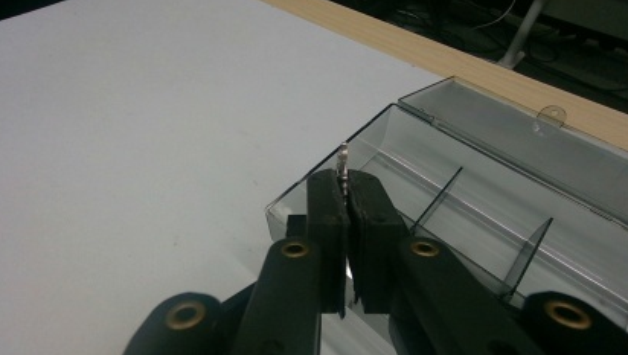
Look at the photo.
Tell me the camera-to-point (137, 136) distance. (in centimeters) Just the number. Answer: 26.9
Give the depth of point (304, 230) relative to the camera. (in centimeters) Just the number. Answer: 8.6
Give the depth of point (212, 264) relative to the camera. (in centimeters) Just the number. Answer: 20.2
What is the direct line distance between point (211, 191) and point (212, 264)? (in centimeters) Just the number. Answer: 5.7
